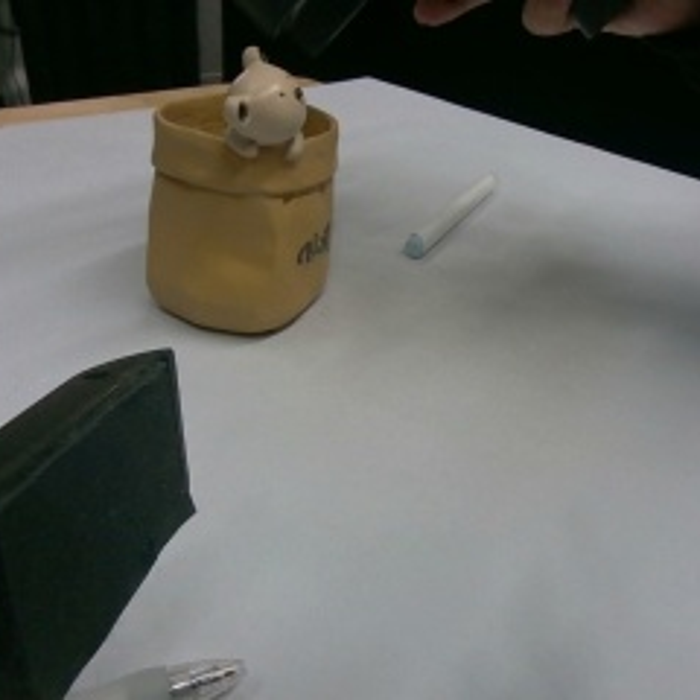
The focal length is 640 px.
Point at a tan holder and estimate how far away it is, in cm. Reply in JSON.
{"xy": [234, 231], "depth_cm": 23.6}
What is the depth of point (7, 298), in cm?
25.4
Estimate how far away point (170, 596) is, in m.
0.160
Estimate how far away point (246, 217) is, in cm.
23.3
